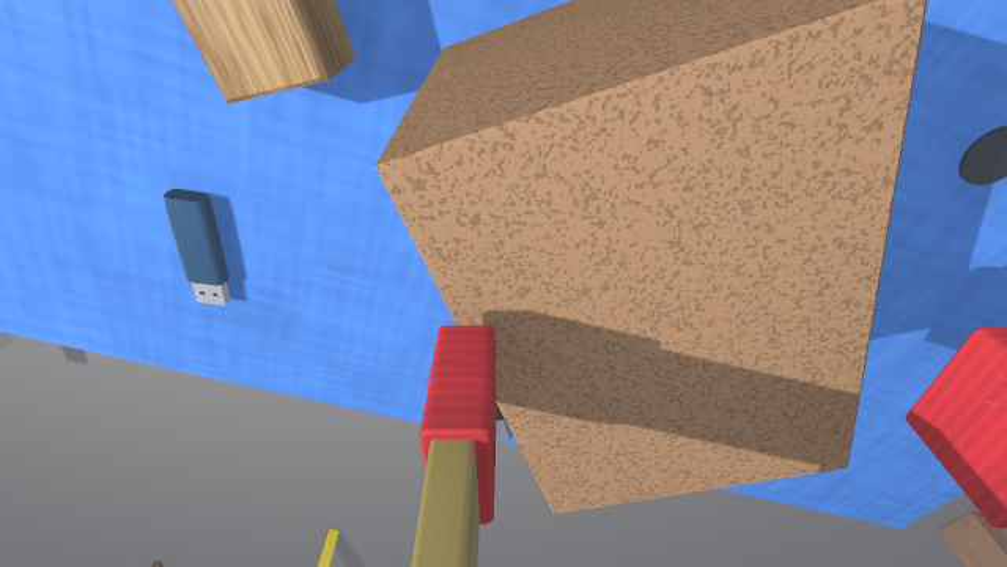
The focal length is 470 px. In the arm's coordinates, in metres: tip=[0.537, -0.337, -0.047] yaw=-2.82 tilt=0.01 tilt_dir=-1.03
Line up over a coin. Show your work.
Coin: at (985, 158)
Going straight down, the gripper lands at: (703, 352)
Error right in the image ≈ 0.128 m
Error up in the image ≈ 0.004 m
Image right, in the arm's axes = (cos(yaw), sin(yaw)) = (cos(-2.82), sin(-2.82)) = (-0.949, -0.316)
Image up, in the arm's axes = (-sin(yaw), cos(yaw)) = (0.316, -0.949)
Move = error right × image right + error up × image up = 0.128 × (-0.949, -0.316) + 0.004 × (0.316, -0.949) = (-0.120, -0.044) m
New position = tip + move = (0.537, -0.337) + (-0.120, -0.044) = (0.417, -0.381) m
Length of the move = √((-0.120)² + (-0.044)²) = 0.128 m
Lined up before the move (within 0.02 m)? 0.128 ≥ 0.02, so no
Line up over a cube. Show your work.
Cube: at (266, 43)
Going straight down, the gripper lands at: (703, 352)
Error right in the image ≈ -0.101 m
Error up in the image ≈ 0.043 m
Image right, in the arm's axes = (cos(yaw), sin(yaw)) = (cos(-2.82), sin(-2.82)) = (-0.949, -0.316)
Image up, in the arm's axes = (-sin(yaw), cos(yaw)) = (0.316, -0.949)
Move = error right × image right + error up × image up = -0.101 × (-0.949, -0.316) + 0.043 × (0.316, -0.949) = (0.109, -0.009) m
New position = tip + move = (0.537, -0.337) + (0.109, -0.009) = (0.646, -0.346) m
Length of the move = √(0.109² + (-0.009)²) = 0.109 m
Lined up before the move (within 0.02 m)? 0.109 ≥ 0.02, so no
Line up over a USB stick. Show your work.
USB stick: at (199, 244)
Going straight down, the gripper lands at: (703, 352)
Error right in the image ≈ -0.158 m
Error up in the image ≈ -0.031 m (measured in the arm's xy plane; from this camera angle, the point appears above the landing spot)
Image right, in the arm's axes = (cos(yaw), sin(yaw)) = (cos(-2.82), sin(-2.82)) = (-0.949, -0.316)
Image up, in the arm's axes = (-sin(yaw), cos(yaw)) = (0.316, -0.949)
Move = error right × image right + error up × image up = -0.158 × (-0.949, -0.316) + (-0.031) × (0.316, -0.949) = (0.140, 0.079) m
New position = tip + move = (0.537, -0.337) + (0.140, 0.079) = (0.677, -0.258) m
Length of the move = √(0.140² + 0.079²) = 0.161 m
Lined up before the move (within 0.02 m)? 0.161 ≥ 0.02, so no
